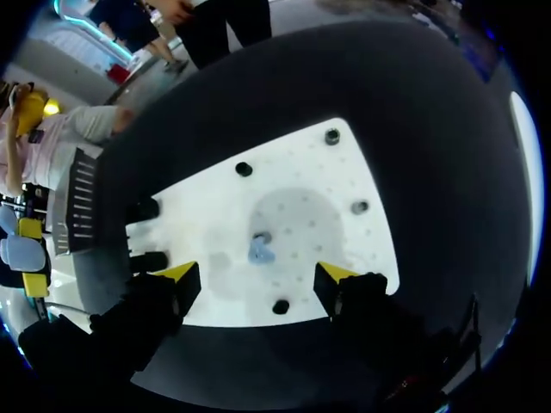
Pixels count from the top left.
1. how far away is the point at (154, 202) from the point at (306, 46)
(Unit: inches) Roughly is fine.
11 in
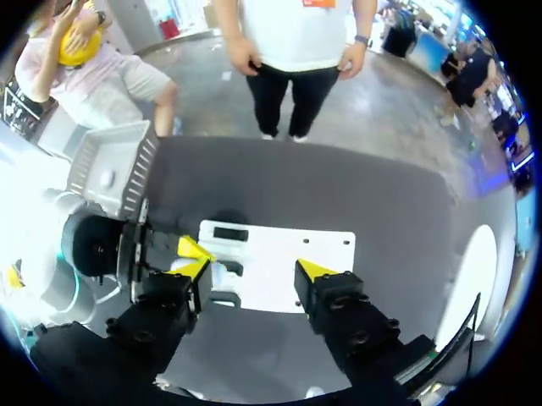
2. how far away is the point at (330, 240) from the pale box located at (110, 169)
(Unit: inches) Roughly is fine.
23 in
